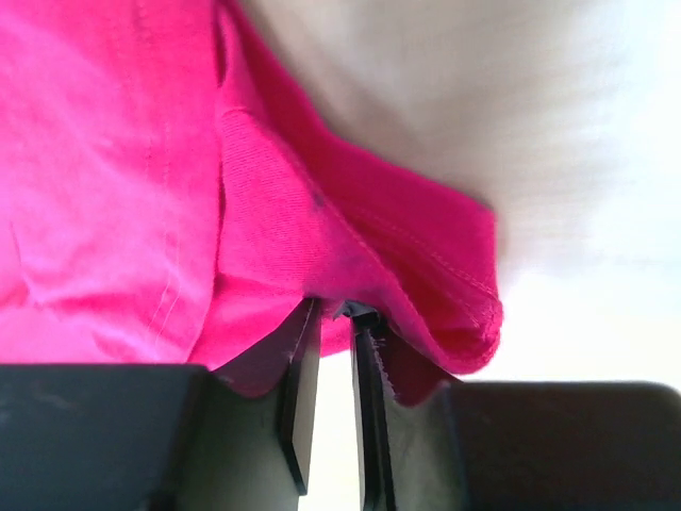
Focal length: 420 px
What depth would a depth sensor at the camera report for the spot at (510,358) in cm? Format: JSON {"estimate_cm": 14.5}
Tell me the distance from the viewpoint to the spot at (248,314). Answer in cm. Format: JSON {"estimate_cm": 15.8}
So how far away from us is the spot at (109,148) in this picture in cm? Format: JSON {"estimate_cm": 13.8}
From the camera, how far is the spot at (325,133) in cm? Format: JSON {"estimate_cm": 11.4}
